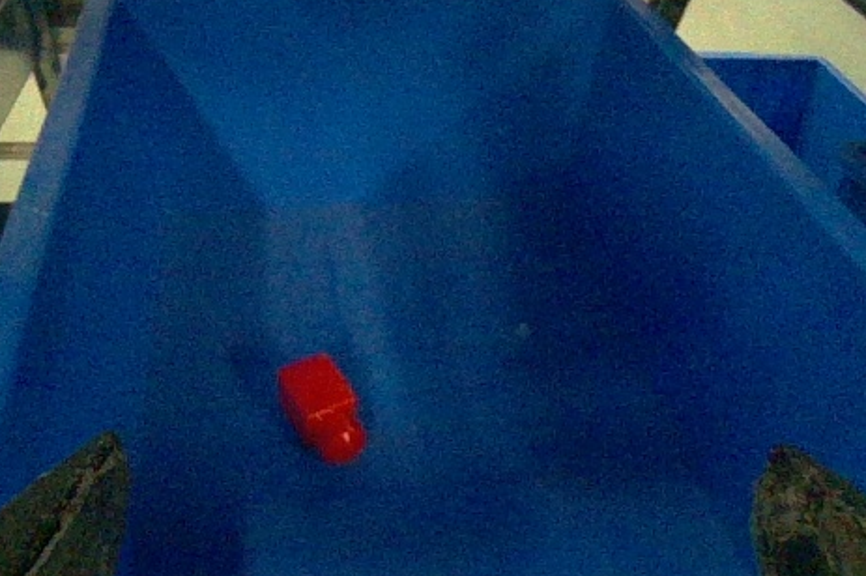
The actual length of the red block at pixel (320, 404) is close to 6 centimetres.
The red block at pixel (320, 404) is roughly 4 centimetres across.
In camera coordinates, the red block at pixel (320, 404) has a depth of 40 centimetres.
